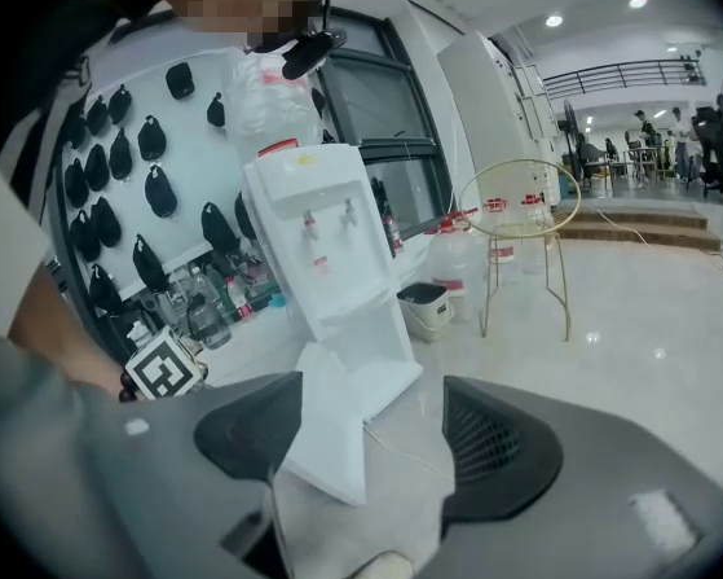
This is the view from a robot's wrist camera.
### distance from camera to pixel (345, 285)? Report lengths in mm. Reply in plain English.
That's 526 millimeters.

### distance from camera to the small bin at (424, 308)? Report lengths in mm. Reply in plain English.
That's 819 millimeters.

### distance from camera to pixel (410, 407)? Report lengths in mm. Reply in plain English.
That's 632 millimeters.

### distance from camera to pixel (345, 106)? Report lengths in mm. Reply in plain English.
That's 956 millimeters.

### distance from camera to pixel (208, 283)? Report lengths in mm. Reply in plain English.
That's 774 millimeters.

